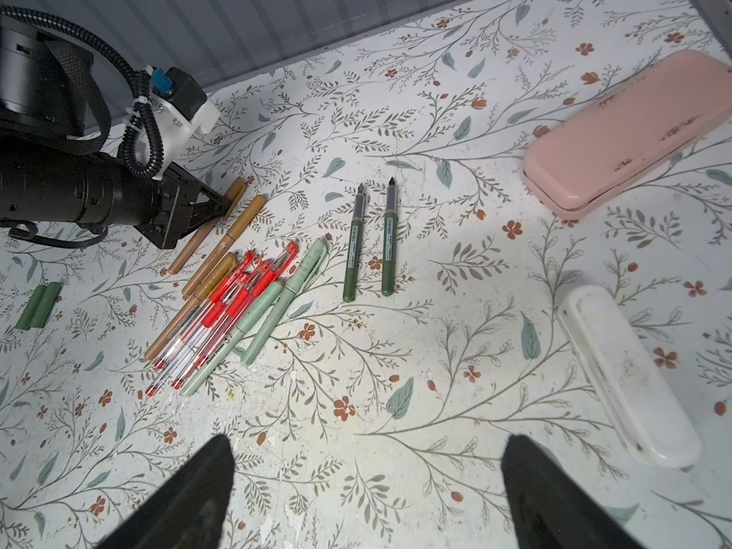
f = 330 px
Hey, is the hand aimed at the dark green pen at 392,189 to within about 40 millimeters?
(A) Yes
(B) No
(A)
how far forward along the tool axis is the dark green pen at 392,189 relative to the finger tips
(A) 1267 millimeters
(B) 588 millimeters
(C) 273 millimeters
(C)
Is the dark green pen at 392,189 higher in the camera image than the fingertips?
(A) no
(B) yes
(B)
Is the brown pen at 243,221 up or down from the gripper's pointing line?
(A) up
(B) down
(B)
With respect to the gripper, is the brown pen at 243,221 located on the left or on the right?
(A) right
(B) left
(B)
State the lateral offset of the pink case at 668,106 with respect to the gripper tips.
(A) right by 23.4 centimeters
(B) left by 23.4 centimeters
(A)
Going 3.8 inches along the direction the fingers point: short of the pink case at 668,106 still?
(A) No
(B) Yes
(B)
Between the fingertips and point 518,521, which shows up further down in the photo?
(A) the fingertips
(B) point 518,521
(B)
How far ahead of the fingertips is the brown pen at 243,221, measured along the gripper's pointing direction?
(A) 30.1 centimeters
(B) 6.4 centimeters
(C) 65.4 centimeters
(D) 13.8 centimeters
(A)
